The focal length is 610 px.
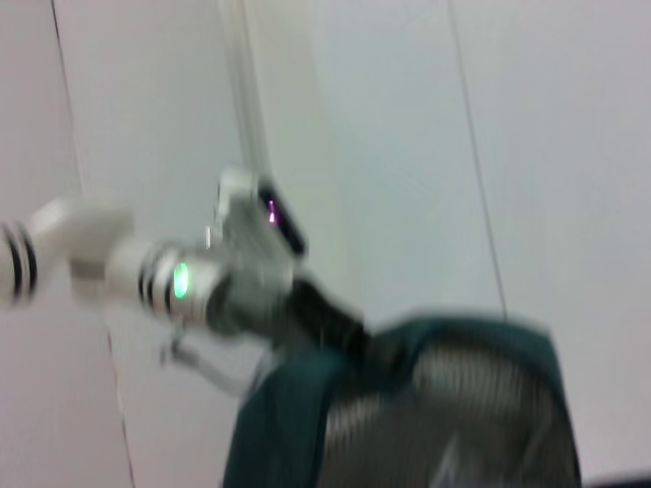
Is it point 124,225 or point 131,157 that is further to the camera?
point 131,157

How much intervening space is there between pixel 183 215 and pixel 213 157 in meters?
0.151

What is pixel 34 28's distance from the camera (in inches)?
55.23

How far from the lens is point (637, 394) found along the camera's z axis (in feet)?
1.898

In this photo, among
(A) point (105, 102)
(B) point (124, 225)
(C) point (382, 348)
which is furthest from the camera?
(A) point (105, 102)

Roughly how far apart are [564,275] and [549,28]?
244mm

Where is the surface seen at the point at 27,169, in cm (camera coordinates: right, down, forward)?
(-68.0, -17.2, 138.8)

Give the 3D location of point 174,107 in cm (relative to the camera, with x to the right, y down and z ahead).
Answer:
(-36.4, -32.0, 142.3)

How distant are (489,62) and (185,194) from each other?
905 mm

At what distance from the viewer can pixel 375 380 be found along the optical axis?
36.7 cm

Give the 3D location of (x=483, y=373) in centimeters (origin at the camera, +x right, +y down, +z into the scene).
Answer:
(8.8, 7.5, 36.2)

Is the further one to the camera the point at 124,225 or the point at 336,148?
the point at 336,148

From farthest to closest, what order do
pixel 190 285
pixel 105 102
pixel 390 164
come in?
1. pixel 105 102
2. pixel 390 164
3. pixel 190 285

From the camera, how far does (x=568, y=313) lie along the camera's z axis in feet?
2.088

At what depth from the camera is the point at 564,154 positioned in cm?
61.1

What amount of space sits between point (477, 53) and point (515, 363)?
44.5 cm

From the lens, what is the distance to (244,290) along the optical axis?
44.4cm

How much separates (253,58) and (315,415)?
1.174 m

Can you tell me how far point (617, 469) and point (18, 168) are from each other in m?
1.306

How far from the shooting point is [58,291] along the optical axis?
1.407m

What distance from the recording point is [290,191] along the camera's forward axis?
1.295 meters

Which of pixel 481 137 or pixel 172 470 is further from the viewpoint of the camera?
pixel 172 470

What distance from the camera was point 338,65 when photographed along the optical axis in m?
0.990
